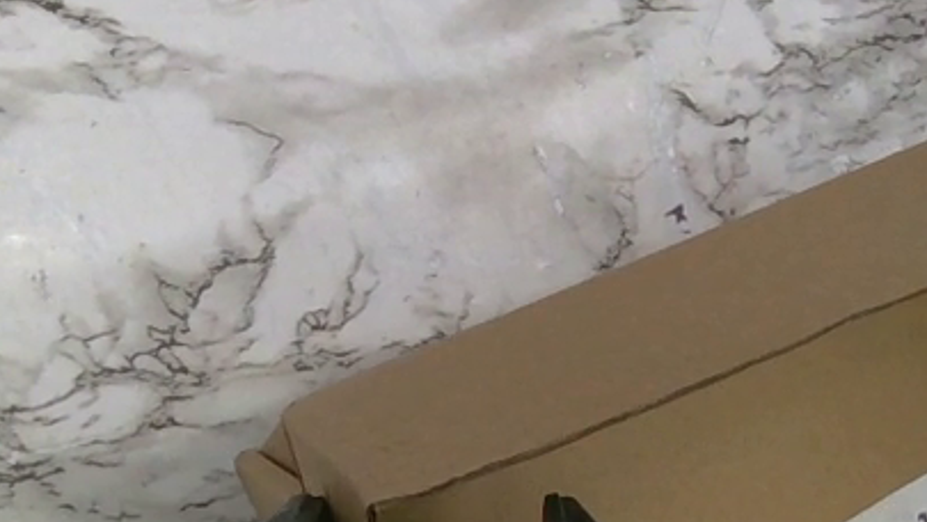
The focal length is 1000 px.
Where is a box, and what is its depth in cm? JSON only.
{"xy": [875, 285], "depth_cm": 17.8}
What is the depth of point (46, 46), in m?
0.238
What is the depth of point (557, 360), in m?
0.171
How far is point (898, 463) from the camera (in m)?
0.212
